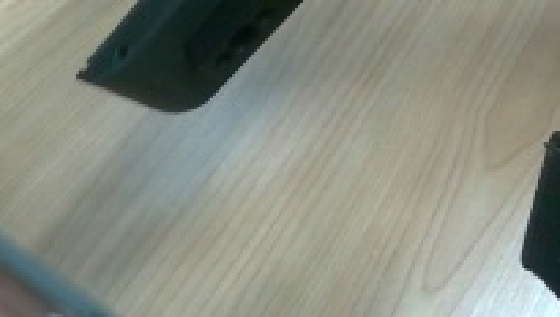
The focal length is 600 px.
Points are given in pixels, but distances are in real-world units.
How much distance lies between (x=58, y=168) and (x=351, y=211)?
11.8 centimetres

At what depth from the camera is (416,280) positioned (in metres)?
0.22

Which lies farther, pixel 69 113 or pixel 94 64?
pixel 69 113

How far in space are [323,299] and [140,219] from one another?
7.4cm

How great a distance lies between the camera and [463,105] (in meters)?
0.26

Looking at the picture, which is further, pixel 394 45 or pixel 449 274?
pixel 394 45

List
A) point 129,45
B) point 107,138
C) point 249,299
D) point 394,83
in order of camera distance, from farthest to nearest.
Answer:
point 394,83 → point 107,138 → point 249,299 → point 129,45

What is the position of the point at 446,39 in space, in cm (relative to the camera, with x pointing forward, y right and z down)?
(27.8, 7.3, -5.4)

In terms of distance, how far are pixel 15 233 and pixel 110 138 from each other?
2.15 inches

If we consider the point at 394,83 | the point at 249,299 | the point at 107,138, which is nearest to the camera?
the point at 249,299

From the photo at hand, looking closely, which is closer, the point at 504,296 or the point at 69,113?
the point at 504,296

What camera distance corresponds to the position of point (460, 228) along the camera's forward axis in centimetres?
23.4

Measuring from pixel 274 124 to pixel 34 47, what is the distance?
119 millimetres

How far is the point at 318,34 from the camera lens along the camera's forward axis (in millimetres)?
276

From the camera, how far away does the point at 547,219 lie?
96mm

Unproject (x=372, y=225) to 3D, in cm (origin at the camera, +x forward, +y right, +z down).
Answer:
(23.2, 3.4, 2.5)

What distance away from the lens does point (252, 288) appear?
0.709ft

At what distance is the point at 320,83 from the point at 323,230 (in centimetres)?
6.8

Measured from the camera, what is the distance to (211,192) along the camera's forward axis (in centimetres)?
23.3

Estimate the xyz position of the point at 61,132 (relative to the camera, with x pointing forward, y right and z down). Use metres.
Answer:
(0.242, -0.093, -0.011)

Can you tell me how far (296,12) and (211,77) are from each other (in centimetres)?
17.5

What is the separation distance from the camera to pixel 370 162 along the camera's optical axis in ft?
0.80

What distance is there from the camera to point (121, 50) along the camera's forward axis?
0.11 m
